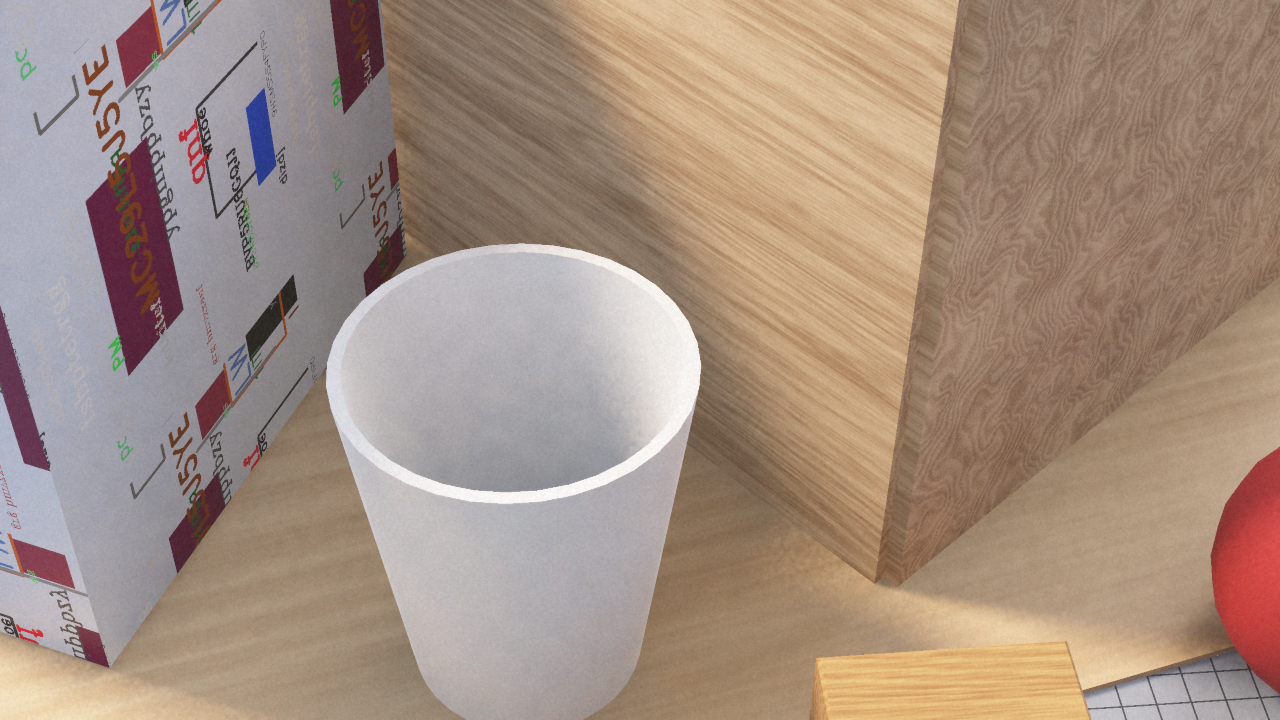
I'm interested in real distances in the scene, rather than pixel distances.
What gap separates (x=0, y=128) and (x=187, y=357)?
106 millimetres

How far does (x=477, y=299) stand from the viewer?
0.444 metres

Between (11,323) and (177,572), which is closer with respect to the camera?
(11,323)

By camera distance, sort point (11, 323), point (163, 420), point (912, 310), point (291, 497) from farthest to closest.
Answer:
point (291, 497), point (163, 420), point (912, 310), point (11, 323)

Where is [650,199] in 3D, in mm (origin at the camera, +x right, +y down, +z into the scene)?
(3, -41, 481)

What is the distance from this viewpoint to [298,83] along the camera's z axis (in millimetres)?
485

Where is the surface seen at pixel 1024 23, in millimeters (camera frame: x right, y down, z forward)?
(77, -68, 382)

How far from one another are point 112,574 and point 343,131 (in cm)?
13.6

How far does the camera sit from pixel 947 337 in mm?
433

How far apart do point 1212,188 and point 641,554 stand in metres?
0.193

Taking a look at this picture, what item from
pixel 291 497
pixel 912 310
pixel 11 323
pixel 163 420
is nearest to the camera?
pixel 11 323

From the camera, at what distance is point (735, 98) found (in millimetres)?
435

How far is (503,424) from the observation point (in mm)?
467

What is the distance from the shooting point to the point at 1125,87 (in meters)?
0.431

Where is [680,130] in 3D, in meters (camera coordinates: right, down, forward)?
(0.010, -0.055, 0.457)

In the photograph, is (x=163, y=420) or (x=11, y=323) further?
(x=163, y=420)

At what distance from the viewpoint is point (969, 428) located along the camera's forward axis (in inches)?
18.47

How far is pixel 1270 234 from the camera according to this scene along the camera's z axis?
21.77 inches

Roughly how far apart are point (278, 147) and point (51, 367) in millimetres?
99

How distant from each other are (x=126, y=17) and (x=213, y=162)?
0.189 feet

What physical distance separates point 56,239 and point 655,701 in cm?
17.8

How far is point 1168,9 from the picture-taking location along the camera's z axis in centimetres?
42.6

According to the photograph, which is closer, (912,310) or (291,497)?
(912,310)
